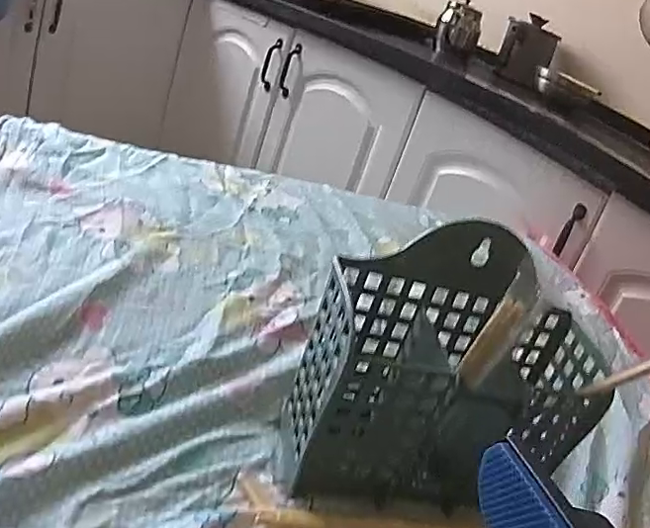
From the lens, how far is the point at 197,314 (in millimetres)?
451

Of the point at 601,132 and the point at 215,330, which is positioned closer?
the point at 215,330

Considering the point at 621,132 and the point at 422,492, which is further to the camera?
the point at 621,132

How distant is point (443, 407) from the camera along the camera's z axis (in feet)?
1.02

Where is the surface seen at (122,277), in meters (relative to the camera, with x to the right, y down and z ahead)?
(-0.156, 0.010, 0.455)

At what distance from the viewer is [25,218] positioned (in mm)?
485

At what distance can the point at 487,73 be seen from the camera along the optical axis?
1.24 metres

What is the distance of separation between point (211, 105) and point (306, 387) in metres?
1.30

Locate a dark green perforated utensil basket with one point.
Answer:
(408,394)

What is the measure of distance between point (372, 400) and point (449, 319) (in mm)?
94

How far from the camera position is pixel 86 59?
1.43 meters

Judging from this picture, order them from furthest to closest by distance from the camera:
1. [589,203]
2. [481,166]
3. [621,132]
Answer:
1. [621,132]
2. [481,166]
3. [589,203]

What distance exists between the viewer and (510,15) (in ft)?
4.83

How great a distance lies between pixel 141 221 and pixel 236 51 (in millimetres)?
1017

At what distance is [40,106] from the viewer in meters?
1.41

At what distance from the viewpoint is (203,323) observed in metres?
0.44

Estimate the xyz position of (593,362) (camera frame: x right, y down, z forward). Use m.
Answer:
(0.168, 0.058, 0.351)

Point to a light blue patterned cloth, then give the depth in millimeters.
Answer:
[46, 329], 367 millimeters

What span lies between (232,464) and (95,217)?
0.949ft
